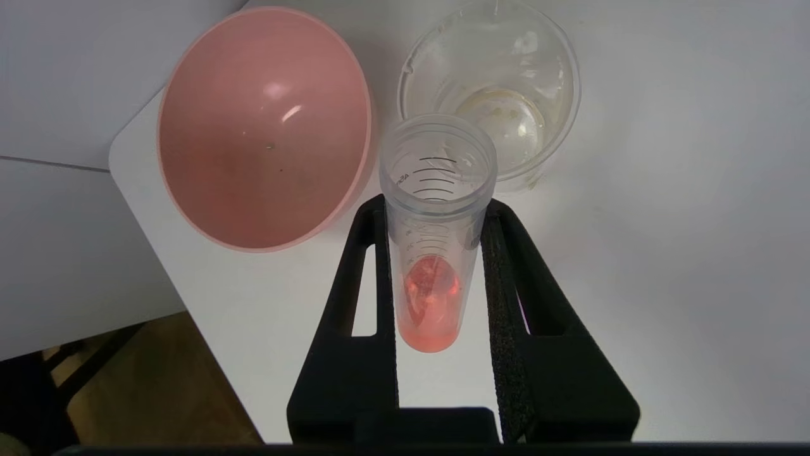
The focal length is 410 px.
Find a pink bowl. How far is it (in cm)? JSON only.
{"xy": [262, 127], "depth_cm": 31.4}
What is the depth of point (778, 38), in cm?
24.0
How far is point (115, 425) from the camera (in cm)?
140.4
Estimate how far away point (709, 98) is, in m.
0.250
